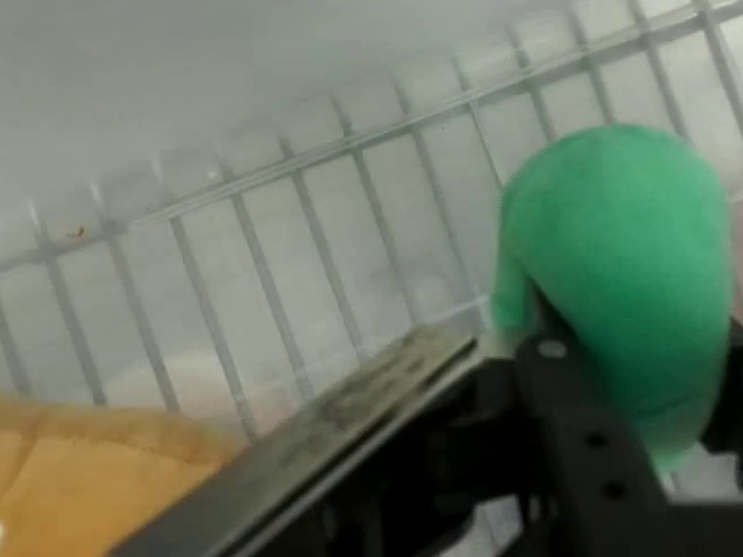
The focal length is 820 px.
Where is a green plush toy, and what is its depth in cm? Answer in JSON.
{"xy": [631, 239], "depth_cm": 14.0}
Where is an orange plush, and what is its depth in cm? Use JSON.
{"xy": [11, 475], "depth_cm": 19.2}
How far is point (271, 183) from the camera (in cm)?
24.9
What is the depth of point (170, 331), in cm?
24.7
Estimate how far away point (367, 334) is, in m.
0.250
